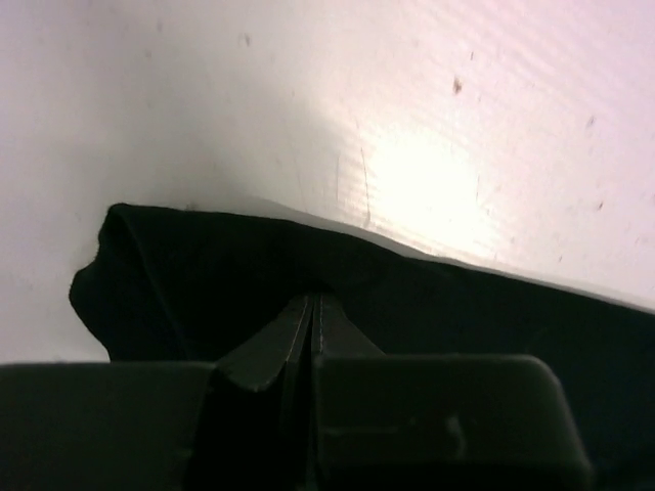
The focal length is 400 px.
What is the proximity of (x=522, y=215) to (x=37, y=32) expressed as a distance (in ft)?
0.552

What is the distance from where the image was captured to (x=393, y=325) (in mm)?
155

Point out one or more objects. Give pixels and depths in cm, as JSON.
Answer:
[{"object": "t-shirt", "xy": [185, 277], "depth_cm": 13.9}]

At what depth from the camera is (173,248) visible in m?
0.136

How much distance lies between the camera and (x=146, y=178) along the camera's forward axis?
0.426 feet

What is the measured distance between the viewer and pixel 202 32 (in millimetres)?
119

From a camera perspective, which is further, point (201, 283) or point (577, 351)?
point (577, 351)

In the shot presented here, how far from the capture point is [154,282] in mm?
137

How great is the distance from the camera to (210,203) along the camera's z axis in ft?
0.442

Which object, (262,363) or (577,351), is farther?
(577,351)

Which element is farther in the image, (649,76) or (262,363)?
(649,76)

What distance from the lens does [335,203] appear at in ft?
0.460

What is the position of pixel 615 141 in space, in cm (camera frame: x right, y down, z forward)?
(10.8, -3.9, 14.6)

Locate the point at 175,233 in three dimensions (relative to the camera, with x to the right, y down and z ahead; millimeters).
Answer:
(-50, -5, 135)

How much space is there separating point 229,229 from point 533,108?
0.114 meters

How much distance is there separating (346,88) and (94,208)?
0.091 meters

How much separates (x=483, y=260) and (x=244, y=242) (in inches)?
3.58

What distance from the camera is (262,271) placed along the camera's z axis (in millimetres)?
143
